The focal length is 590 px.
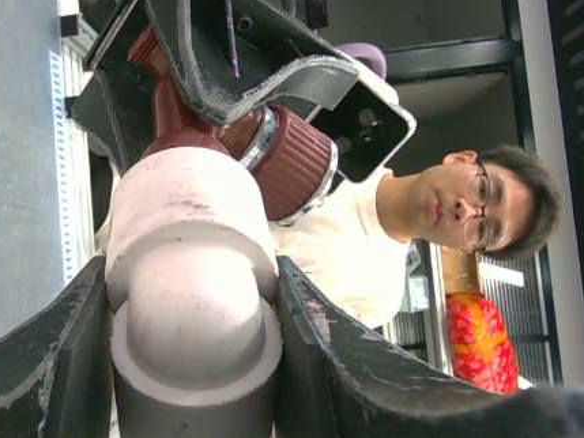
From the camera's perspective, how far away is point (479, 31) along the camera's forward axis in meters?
4.18

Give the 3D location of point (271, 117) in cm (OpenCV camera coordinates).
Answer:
(-0.8, -3.5, 20.2)

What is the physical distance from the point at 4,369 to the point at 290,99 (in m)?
0.18

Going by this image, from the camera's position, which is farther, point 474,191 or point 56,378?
point 474,191

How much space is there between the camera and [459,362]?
3342 millimetres

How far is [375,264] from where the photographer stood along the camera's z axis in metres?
1.13

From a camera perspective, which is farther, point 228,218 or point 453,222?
point 453,222

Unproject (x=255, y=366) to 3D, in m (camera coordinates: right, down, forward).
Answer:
(-0.007, 0.026, 0.107)

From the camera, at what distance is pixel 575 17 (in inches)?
145.93

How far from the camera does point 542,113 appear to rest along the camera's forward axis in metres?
3.87

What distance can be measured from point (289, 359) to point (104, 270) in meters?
0.05

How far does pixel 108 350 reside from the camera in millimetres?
113

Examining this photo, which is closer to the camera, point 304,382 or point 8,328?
point 304,382

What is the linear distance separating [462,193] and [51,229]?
0.65 meters

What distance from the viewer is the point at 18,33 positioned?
0.61 metres

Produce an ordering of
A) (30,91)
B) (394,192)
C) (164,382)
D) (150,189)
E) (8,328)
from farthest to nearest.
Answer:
(394,192), (30,91), (8,328), (150,189), (164,382)

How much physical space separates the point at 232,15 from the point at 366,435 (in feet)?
0.61

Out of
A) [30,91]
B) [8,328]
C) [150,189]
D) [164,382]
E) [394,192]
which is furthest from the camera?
[394,192]

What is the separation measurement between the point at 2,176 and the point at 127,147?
437 mm

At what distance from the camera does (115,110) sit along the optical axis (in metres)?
0.20

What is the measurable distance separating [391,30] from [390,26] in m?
0.03

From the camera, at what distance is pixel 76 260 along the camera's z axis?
2.423 feet

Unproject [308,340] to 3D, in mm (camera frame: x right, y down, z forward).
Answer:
(2, 19, 96)
